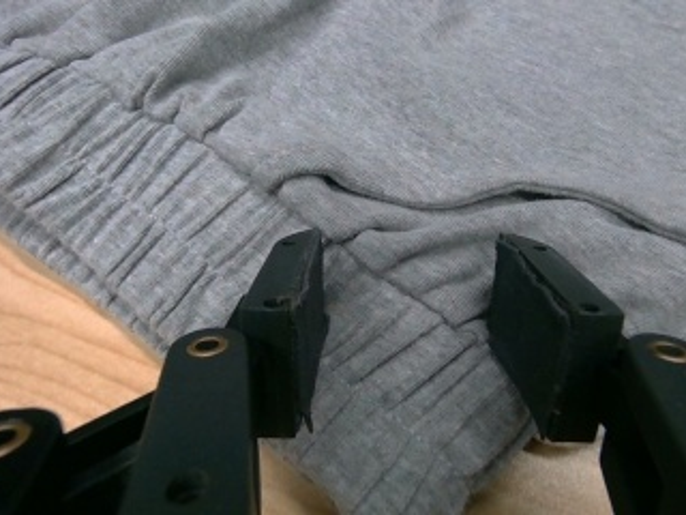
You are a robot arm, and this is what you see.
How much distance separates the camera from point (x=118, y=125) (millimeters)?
about 142 millimetres
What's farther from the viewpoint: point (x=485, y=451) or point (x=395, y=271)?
point (x=395, y=271)
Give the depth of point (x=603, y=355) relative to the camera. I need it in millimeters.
about 68 millimetres
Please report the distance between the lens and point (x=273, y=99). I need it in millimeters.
about 151 millimetres
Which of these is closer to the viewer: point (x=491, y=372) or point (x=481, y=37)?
point (x=491, y=372)
